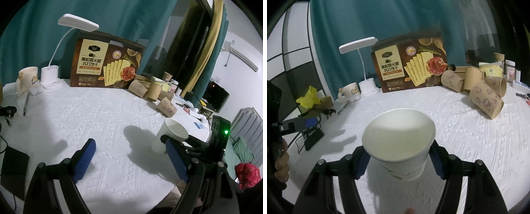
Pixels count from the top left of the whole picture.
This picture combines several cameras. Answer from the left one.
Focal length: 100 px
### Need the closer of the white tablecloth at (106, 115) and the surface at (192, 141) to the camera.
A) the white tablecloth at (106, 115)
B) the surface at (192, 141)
B

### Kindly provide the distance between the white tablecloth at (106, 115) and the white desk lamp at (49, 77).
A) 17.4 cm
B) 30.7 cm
B

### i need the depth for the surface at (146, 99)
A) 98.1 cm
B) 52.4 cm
B

